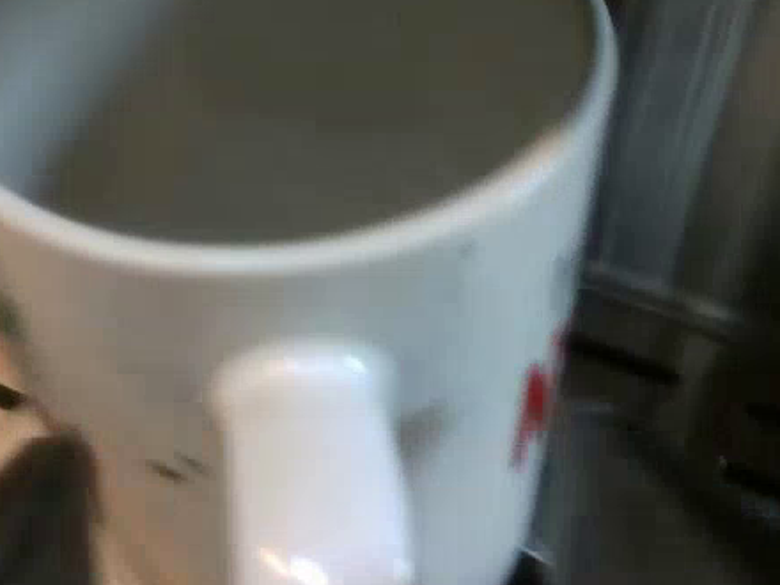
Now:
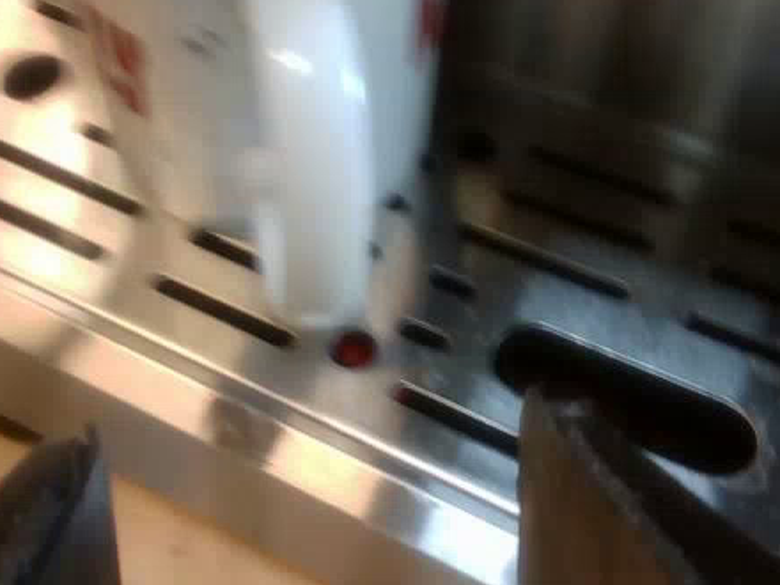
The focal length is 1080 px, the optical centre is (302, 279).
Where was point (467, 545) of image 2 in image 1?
out of view
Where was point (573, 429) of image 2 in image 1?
on the gripper
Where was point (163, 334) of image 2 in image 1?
hidden
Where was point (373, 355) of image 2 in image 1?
hidden
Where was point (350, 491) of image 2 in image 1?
out of view
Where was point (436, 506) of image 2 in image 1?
out of view
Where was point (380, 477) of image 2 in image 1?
out of view
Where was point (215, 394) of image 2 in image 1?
out of view
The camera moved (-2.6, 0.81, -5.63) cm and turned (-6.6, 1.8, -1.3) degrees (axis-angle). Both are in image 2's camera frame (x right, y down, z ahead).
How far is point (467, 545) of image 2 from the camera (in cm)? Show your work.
Match in image 1: out of view, so can't triangulate
Depth by eye ≈ 22.1 cm
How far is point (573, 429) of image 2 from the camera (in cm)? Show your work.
Match in image 1: it moves with the camera, so can't triangulate
Depth by eye ≈ 11.3 cm
